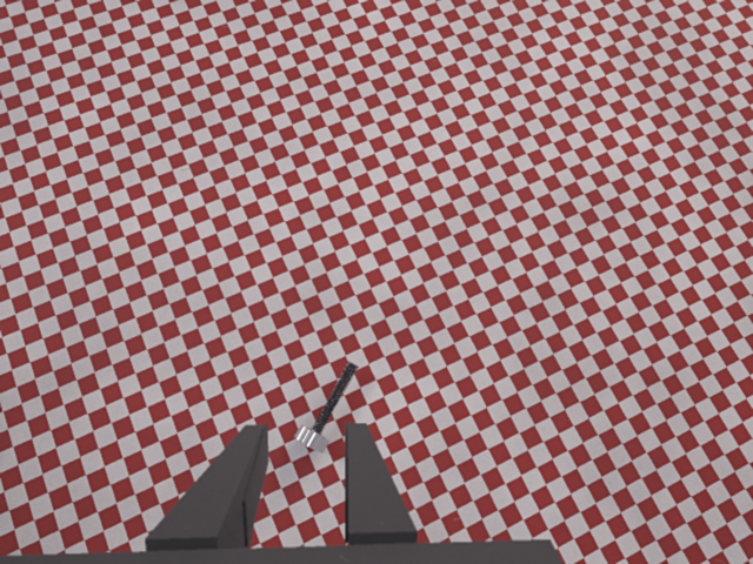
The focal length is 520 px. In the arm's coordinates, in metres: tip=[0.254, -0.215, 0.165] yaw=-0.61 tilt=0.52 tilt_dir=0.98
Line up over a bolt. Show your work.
Bolt: pixel (326, 413)
Where the gripper would land: (326, 434)
Error right in the image: about 0.000 m
Error up in the image: about 0.010 m
Image right, in the arm's axes = (cos(yaw), sin(yaw)) = (cos(-0.61), sin(-0.61)) = (0.820, -0.573)
Image up, in the arm's axes = (-sin(yaw), cos(yaw)) = (0.573, 0.820)
Move = error right * image right + error up * image up = 0.000 * (0.820, -0.573) + 0.010 * (0.573, 0.820) = (0.006, 0.008) m
New position = tip + move = (0.254, -0.215) + (0.006, 0.008) = (0.260, -0.207) m
Distance to move = sqrt(0.006^2 + 0.008^2) = 0.010 m
Lined up to begin with (within 0.02 m)? 0.010 < 0.02, so yes
